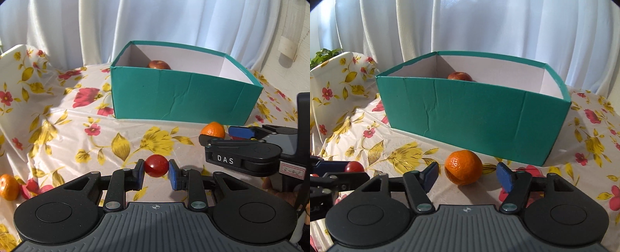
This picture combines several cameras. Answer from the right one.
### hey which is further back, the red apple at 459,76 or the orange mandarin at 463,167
My answer is the red apple.

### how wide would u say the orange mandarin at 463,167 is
Close to 4.4 cm.

